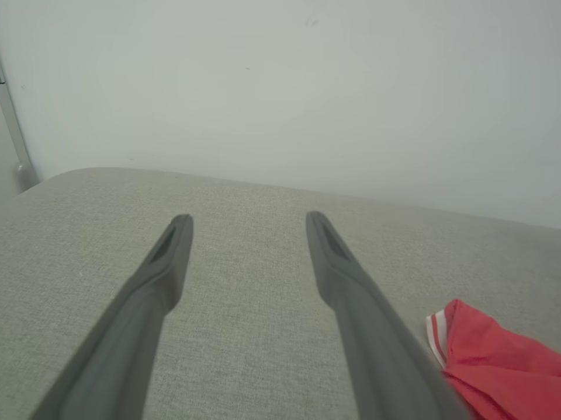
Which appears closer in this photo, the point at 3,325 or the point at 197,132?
the point at 3,325

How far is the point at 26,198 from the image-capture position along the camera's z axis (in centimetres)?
37.3

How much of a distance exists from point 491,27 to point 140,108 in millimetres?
710

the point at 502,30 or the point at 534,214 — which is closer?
the point at 502,30

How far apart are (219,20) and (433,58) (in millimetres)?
409

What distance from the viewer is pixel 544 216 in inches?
27.24

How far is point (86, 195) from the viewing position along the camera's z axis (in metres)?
0.388

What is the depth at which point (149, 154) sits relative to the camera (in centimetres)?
67.4

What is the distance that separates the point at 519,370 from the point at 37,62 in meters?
0.917

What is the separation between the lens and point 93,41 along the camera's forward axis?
546 mm

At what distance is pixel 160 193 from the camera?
16.17 inches

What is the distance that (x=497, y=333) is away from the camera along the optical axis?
23.1 centimetres

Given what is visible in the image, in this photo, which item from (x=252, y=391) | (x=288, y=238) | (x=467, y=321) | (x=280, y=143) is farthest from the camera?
(x=280, y=143)

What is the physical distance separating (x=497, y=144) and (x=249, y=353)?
667 mm

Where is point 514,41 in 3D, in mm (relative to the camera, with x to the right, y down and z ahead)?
(429, -310, 519)

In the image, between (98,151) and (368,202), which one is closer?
(368,202)

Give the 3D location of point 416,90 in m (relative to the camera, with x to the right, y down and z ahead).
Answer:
(0.266, -0.237, 0.567)

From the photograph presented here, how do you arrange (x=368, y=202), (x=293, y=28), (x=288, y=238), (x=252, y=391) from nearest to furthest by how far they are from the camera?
(x=252, y=391), (x=288, y=238), (x=368, y=202), (x=293, y=28)

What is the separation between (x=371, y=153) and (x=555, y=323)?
42.8cm

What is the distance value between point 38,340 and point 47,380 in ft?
0.121

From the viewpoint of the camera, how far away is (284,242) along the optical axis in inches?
13.40

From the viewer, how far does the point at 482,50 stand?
0.529 meters

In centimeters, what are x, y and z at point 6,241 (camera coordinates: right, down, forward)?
(-30.2, 3.5, 29.1)
